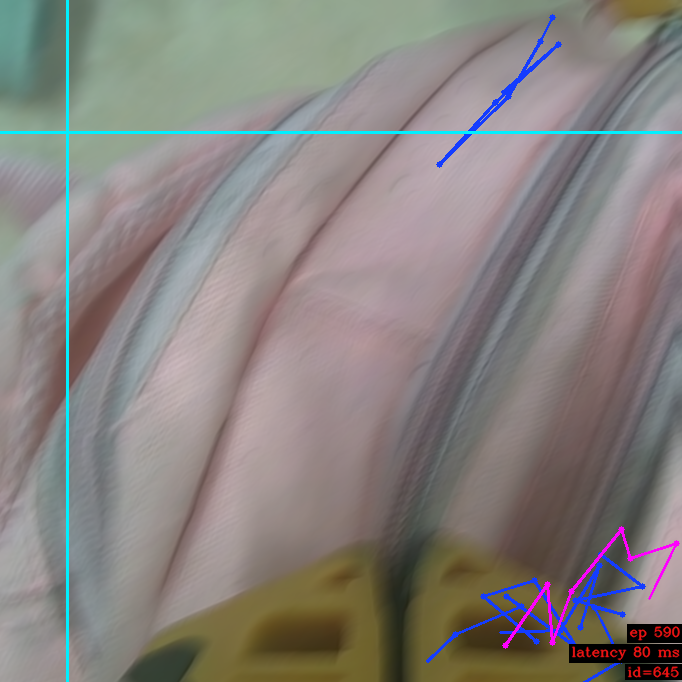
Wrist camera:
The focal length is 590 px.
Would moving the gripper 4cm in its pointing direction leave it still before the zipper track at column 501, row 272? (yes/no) no
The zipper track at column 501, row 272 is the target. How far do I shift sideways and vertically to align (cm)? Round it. 1cm right, 4cm up
